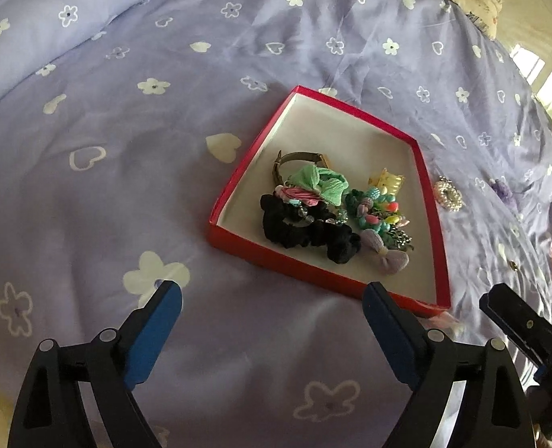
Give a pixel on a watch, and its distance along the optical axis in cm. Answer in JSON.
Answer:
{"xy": [301, 156], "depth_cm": 25.5}

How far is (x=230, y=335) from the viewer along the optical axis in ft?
0.445

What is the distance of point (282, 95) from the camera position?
33.1 centimetres

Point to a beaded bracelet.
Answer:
[376,209]

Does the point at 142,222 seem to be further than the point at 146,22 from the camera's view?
No

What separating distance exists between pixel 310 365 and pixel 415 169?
0.988ft

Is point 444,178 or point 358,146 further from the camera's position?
point 444,178

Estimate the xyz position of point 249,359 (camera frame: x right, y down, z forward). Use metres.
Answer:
(-0.015, 0.079, 0.129)

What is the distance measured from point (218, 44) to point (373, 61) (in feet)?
1.102

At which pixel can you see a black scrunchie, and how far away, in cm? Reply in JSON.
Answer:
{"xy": [305, 231], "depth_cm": 18.8}

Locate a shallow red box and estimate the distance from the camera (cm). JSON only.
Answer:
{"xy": [239, 243], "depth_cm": 16.6}

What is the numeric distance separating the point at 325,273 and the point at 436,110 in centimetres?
56.3

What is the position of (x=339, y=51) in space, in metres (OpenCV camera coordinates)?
(0.136, -0.365, 0.423)

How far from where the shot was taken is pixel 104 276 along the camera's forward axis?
128 mm

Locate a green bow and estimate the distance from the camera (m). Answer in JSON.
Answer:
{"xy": [318, 183], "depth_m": 0.203}

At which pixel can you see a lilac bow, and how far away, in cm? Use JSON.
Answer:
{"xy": [387, 255], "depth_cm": 19.3}

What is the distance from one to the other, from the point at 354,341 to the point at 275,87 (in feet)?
1.134

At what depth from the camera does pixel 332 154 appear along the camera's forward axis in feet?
0.947

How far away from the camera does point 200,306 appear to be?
145 mm

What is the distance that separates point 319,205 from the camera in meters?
0.212

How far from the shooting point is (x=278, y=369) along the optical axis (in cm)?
12.9

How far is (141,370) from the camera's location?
0.064 m

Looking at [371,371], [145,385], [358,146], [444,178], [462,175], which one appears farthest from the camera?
[462,175]
